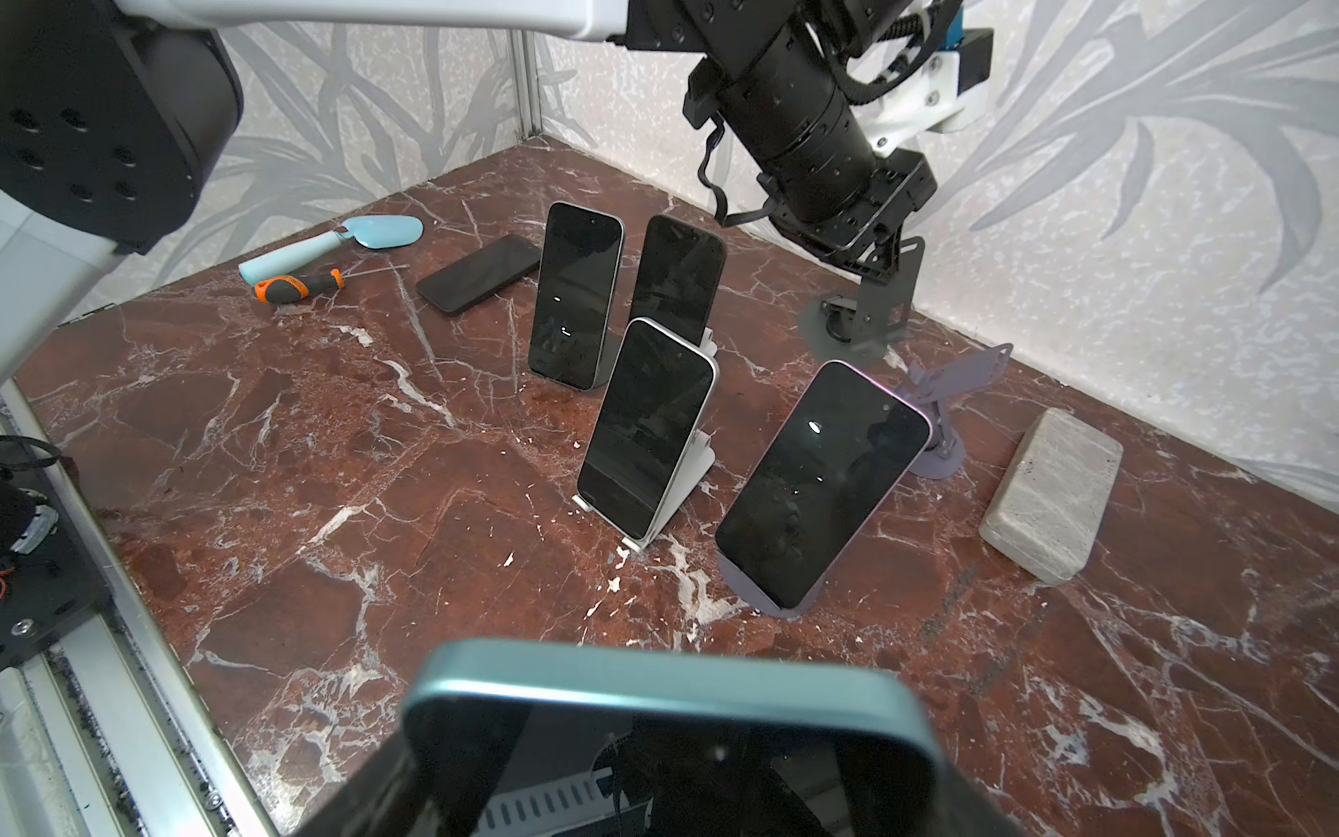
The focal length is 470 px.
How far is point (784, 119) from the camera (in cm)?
25.8
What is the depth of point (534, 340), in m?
0.439
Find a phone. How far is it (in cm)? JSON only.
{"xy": [583, 234], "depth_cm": 39.8}
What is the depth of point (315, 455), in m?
0.404
